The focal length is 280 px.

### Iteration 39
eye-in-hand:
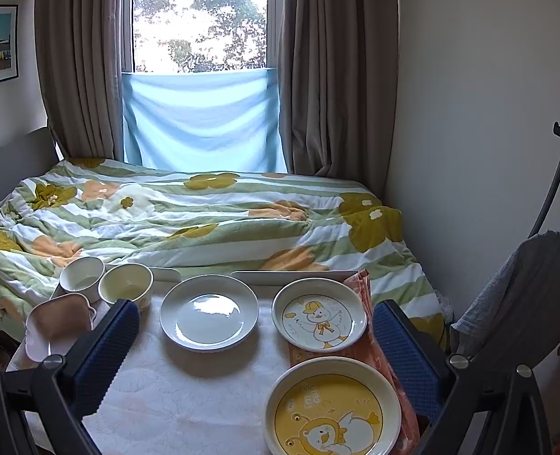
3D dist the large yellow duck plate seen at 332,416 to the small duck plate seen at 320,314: 211 millimeters.
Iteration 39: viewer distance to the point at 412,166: 1192 millimeters.
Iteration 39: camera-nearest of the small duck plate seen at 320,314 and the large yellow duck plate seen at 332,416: The large yellow duck plate.

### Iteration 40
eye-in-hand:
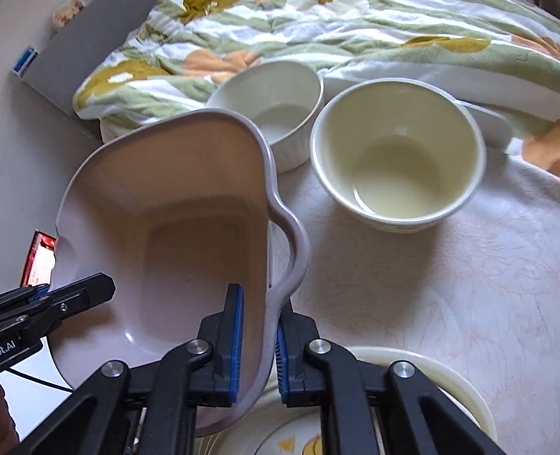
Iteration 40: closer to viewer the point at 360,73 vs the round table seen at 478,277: The round table seen at 478,277.
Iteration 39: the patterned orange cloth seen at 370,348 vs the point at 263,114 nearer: The patterned orange cloth seen at 370,348.
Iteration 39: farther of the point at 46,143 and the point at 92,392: The point at 46,143.
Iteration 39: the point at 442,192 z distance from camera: 963 millimeters.
